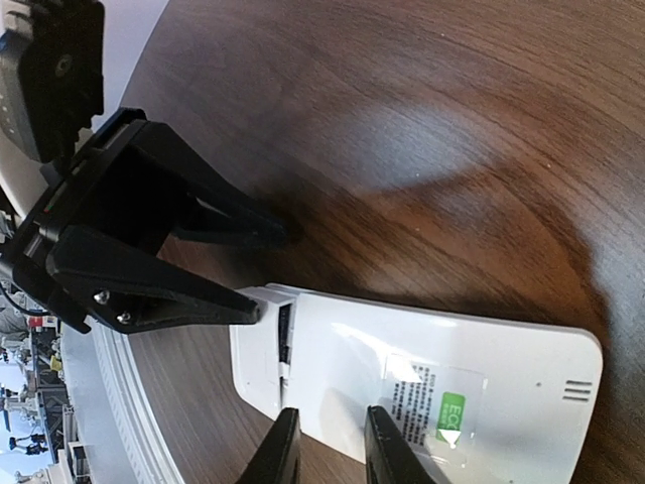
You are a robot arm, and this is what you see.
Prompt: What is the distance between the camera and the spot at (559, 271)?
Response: 3.3 in

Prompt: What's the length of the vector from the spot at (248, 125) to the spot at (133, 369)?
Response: 10.1 in

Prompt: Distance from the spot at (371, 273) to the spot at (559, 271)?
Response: 2.6 in

